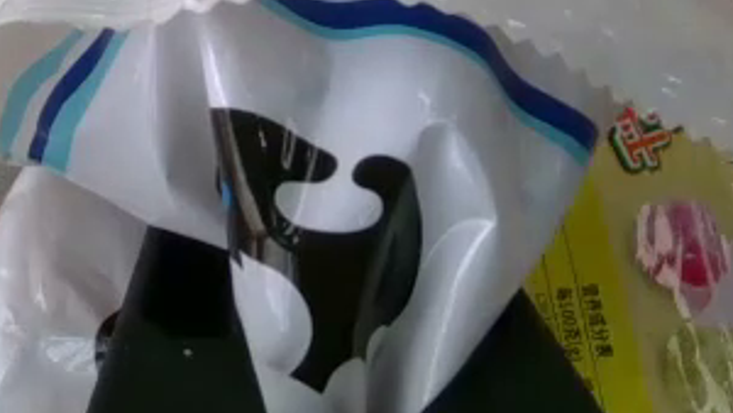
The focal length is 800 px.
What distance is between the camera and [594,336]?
0.603 feet

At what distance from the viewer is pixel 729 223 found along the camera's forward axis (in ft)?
0.623

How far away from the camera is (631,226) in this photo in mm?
186

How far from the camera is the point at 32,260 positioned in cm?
10.3

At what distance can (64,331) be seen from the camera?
102 mm

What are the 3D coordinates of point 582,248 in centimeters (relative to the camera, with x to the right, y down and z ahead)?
(4.6, 0.9, 18.7)

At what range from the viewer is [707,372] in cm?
18.2

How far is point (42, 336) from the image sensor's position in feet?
0.332

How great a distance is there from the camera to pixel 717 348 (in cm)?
18.3

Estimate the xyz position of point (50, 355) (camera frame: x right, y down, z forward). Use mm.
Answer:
(-41, 20, 101)

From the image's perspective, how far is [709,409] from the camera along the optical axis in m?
0.180
